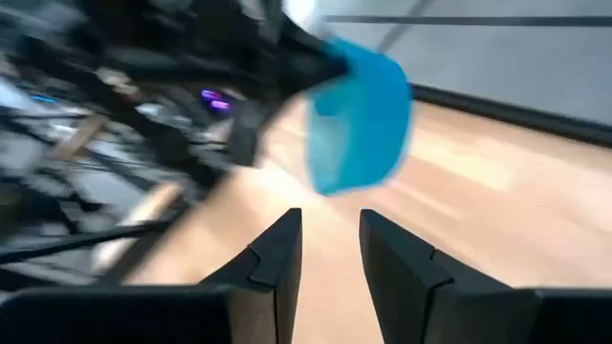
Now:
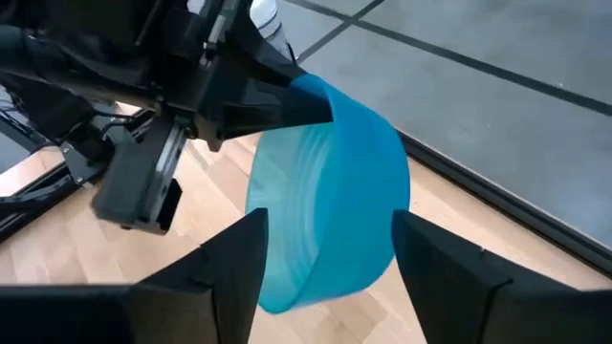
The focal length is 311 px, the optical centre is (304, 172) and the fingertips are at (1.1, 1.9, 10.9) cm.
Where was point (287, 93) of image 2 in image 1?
[321, 60]
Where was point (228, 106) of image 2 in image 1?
[285, 75]
